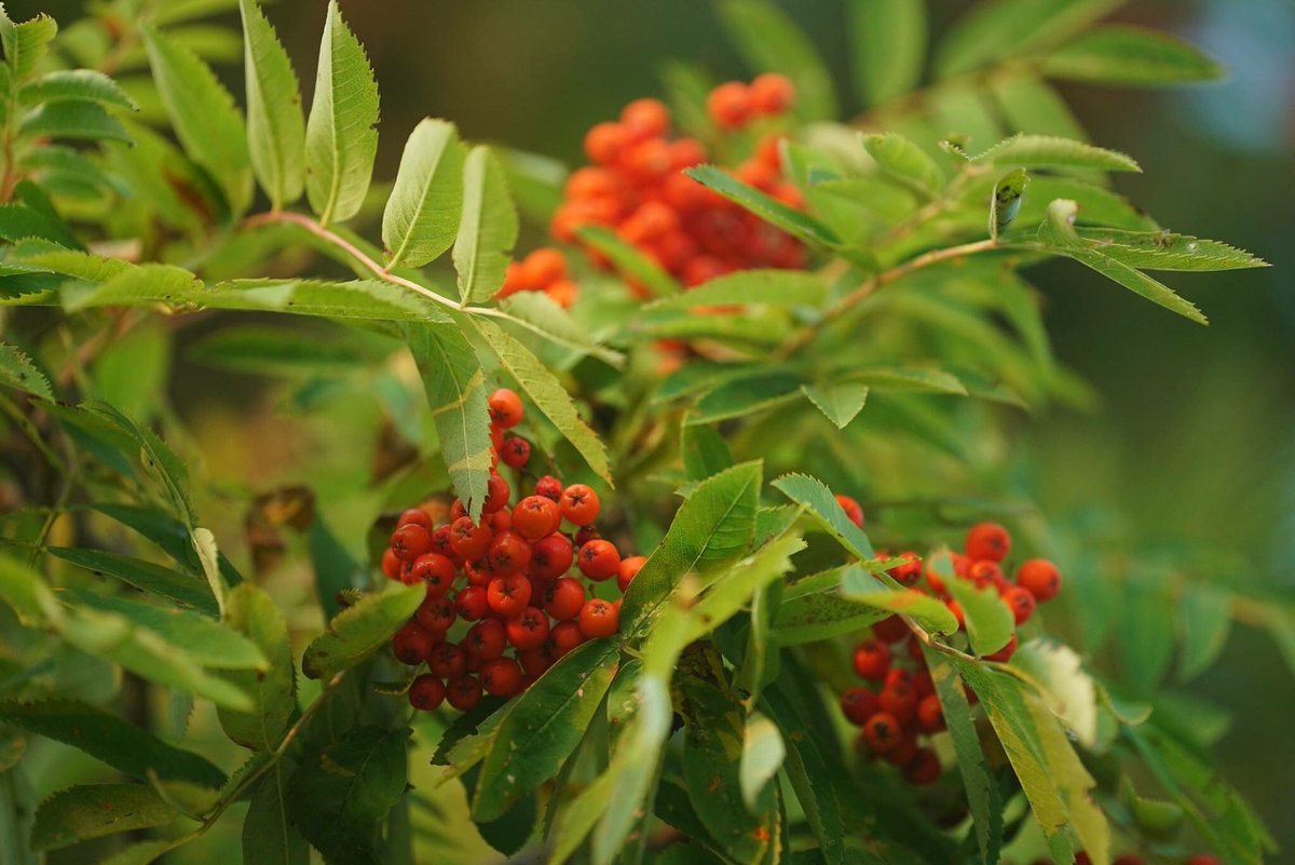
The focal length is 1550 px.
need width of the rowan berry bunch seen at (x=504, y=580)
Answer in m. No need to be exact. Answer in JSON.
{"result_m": 0.07}
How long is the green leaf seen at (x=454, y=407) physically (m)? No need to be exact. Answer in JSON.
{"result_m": 0.05}
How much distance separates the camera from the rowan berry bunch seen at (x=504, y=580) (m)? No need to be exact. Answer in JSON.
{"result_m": 0.39}
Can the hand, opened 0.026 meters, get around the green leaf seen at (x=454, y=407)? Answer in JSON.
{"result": true}
